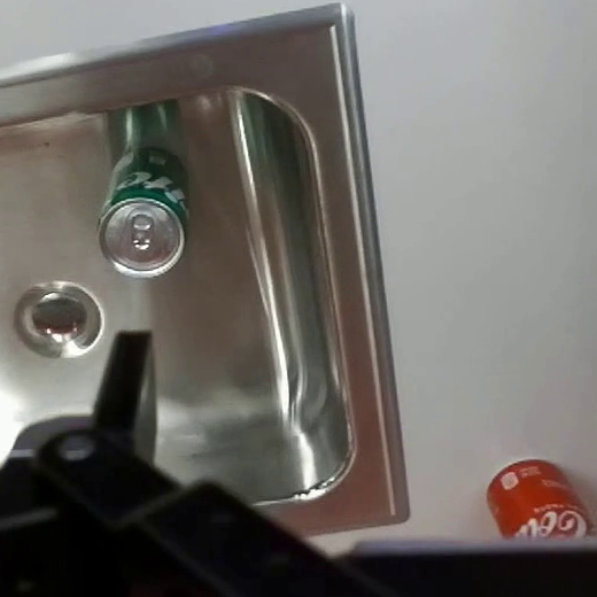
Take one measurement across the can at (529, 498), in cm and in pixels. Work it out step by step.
Real size ~ 6.2 cm
Endpoints: (487, 498), (580, 498)
Apparent size = 580 - 487 = 93 px
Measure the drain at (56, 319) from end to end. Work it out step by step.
Real size ~ 6.7 cm
Endpoints: (14, 319), (101, 319)
Apparent size = 101 - 14 = 87 px
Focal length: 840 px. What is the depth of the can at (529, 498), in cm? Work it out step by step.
Distance = focal length * real size / apparent size = 840 * 6.2 / 93 = 56.0 cm
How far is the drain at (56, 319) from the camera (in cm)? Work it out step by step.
Distance = focal length * real size / apparent size = 840 * 6.7 / 87 = 64.7 cm
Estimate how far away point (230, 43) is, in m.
0.450
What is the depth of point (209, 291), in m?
0.637
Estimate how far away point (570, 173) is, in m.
0.506
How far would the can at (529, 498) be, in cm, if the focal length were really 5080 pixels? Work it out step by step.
Distance = focal length * real size / apparent size = 5080 * 6.2 / 93 = 338.7 cm
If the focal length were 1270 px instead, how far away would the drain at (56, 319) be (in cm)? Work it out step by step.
Distance = focal length * real size / apparent size = 1270 * 6.7 / 87 = 97.8 cm
